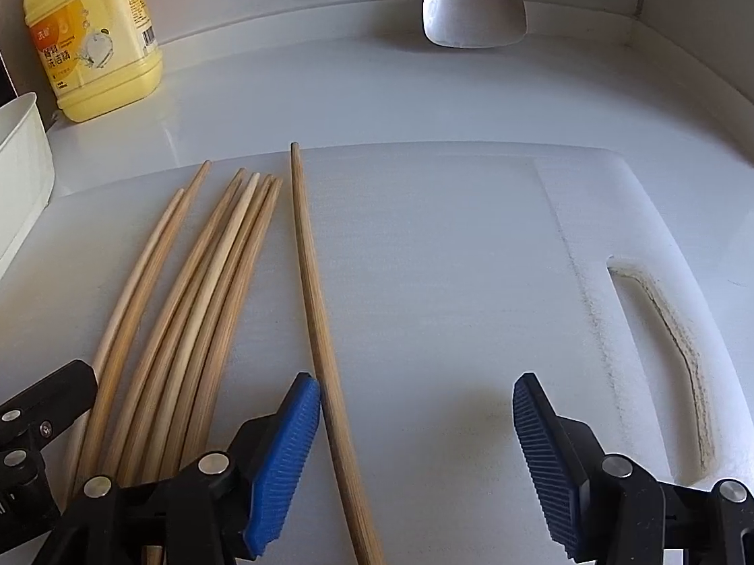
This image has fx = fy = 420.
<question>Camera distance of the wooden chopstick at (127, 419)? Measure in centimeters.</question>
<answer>11.4 centimeters from the camera.</answer>
